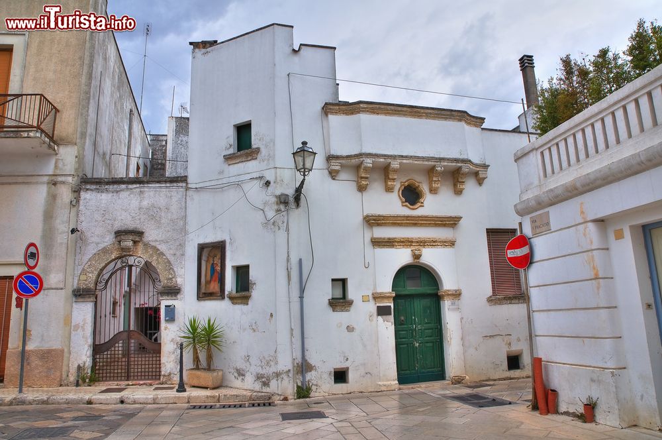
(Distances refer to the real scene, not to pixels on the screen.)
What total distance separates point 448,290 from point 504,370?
2.46 m

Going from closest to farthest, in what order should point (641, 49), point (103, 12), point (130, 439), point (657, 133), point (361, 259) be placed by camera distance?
point (657, 133), point (130, 439), point (641, 49), point (361, 259), point (103, 12)

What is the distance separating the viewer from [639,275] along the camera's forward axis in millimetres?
6090

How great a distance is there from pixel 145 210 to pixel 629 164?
33.2ft

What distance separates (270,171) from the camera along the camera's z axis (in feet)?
34.5

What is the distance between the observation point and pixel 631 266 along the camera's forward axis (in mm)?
6152

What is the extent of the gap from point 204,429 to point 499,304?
773 cm

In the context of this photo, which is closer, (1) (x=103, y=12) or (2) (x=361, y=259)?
(2) (x=361, y=259)

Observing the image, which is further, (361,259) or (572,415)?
(361,259)

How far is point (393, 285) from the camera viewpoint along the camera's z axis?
36.0 feet

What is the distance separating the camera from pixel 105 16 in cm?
1275

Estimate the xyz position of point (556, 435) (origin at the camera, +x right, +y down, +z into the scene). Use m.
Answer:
(2.92, 2.79, 5.95)

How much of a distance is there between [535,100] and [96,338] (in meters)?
15.2

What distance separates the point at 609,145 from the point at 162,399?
29.7 feet

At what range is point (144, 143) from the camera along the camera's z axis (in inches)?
766

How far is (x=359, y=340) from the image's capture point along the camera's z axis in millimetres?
10227

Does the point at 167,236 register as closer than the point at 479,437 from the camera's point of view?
No

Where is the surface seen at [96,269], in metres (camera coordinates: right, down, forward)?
(-5.65, 1.19, 11.05)

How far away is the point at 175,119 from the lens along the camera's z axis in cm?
1953

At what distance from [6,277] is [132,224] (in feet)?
10.1

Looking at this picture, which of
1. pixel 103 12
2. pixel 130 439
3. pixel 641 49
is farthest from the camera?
pixel 103 12

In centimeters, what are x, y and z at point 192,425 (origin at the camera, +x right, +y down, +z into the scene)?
(-223, 332, 741)

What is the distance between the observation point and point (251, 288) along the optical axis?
1030cm
